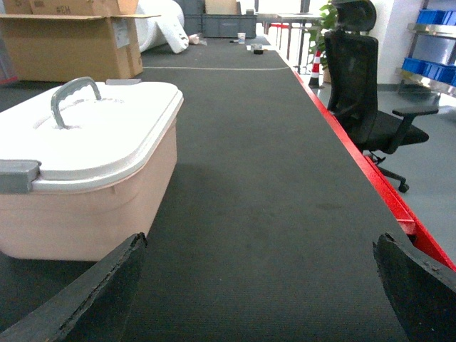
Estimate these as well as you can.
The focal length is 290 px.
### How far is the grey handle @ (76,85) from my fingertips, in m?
0.389 m.

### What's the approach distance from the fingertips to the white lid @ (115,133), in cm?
23.5 cm.

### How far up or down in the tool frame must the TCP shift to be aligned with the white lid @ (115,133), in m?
Down 0.052 m.

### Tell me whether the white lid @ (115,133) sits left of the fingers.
Yes.

